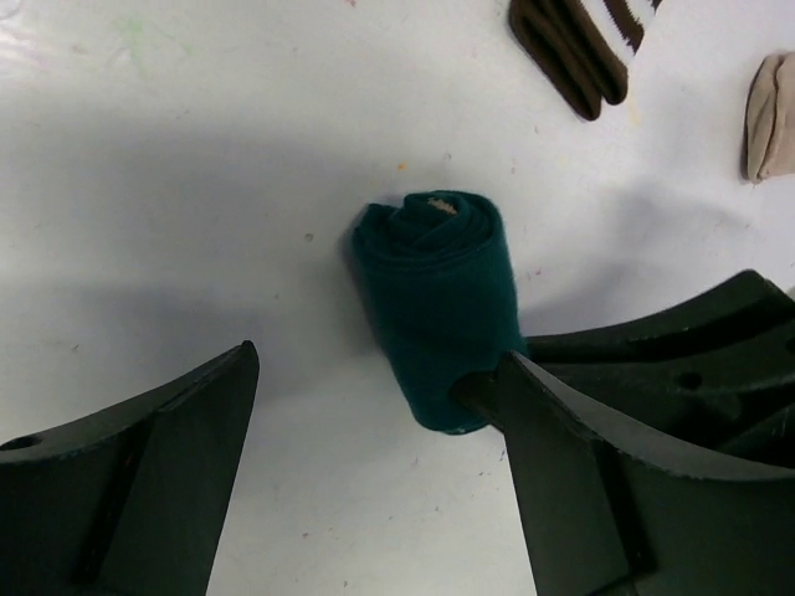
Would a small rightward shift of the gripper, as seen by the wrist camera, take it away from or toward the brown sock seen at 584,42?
toward
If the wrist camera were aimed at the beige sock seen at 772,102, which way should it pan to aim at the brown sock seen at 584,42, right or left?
left
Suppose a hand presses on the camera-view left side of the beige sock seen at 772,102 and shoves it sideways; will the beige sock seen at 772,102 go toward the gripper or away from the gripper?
away from the gripper
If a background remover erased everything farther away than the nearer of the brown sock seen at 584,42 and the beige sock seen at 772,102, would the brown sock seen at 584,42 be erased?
no
